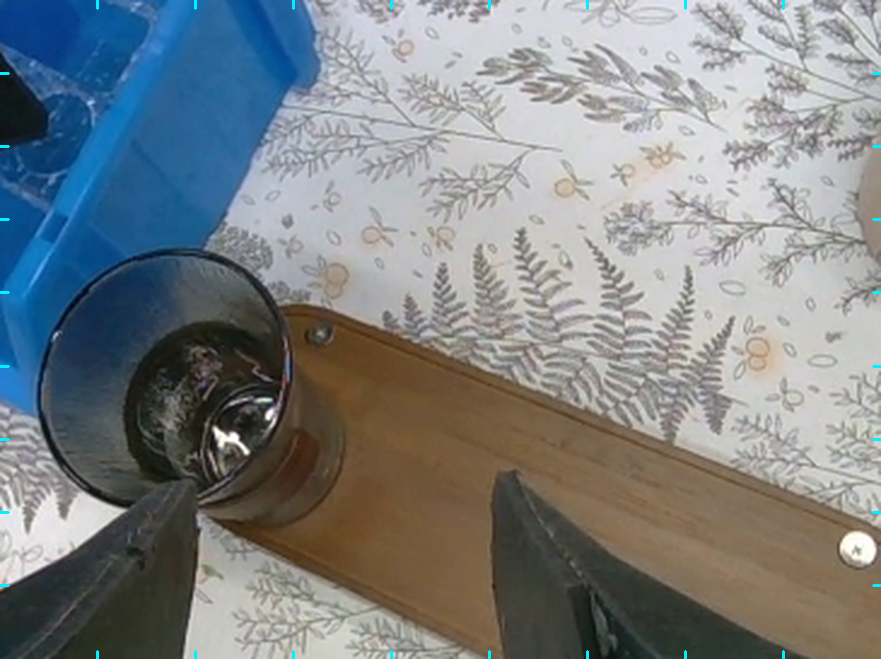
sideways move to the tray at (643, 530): Right by 10.8 centimetres
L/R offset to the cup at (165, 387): Left by 6.6 centimetres
